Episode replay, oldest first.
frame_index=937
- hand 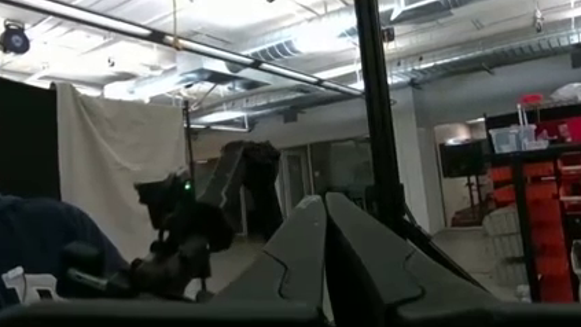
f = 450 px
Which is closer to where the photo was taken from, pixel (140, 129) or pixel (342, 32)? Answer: pixel (140, 129)
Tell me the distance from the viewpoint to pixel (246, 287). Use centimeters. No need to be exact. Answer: 6 cm
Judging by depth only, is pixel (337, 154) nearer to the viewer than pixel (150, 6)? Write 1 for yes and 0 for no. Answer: 0
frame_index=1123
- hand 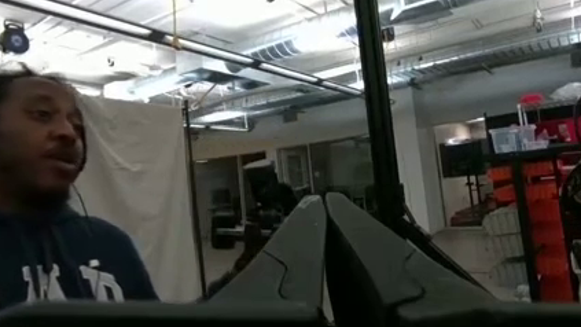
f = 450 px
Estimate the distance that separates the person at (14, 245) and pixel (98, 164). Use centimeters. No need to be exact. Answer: 208 cm
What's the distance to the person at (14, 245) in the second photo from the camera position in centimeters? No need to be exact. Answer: 59 cm
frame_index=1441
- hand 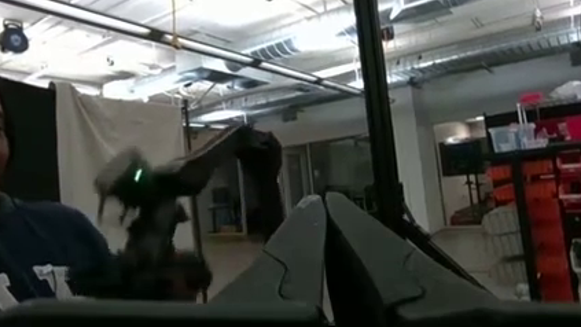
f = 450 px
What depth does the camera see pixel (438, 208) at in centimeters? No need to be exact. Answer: 482 cm
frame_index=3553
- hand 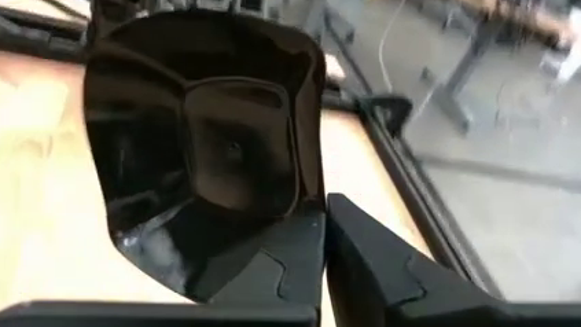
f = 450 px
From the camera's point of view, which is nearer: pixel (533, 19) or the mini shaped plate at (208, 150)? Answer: the mini shaped plate at (208, 150)
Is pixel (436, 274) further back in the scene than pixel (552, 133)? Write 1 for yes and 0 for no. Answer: 0
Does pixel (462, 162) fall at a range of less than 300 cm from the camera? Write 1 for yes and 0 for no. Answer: 1
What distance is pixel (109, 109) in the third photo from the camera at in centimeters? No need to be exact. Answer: 266 cm
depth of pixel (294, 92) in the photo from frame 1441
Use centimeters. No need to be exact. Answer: 500 cm
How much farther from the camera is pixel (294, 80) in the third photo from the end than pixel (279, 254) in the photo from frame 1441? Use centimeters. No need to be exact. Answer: 491 cm
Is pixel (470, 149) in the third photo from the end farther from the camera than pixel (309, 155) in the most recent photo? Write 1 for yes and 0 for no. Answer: 1
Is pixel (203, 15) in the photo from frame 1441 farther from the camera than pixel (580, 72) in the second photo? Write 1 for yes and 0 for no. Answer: 0
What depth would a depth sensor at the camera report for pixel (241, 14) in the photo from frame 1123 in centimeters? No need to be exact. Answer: 401 cm
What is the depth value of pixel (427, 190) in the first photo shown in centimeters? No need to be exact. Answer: 493 cm
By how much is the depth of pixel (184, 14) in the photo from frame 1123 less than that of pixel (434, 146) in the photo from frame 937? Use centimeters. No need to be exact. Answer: 111 cm
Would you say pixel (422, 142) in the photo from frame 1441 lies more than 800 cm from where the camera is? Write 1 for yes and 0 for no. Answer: 0
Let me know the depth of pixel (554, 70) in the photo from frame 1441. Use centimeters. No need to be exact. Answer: 476 cm
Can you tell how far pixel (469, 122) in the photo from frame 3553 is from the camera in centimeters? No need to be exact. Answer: 290 cm
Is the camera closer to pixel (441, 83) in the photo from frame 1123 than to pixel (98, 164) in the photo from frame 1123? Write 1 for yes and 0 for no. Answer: 0
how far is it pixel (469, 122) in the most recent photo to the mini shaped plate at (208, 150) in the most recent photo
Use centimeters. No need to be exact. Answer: 302 cm
